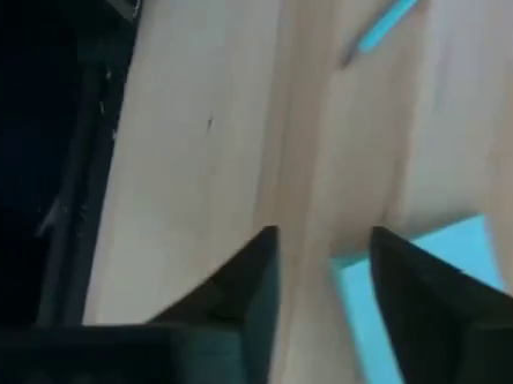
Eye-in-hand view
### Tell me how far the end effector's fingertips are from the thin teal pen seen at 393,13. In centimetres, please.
13 centimetres

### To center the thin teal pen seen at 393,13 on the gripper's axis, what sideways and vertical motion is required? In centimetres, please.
4 centimetres to the right, then 7 centimetres up

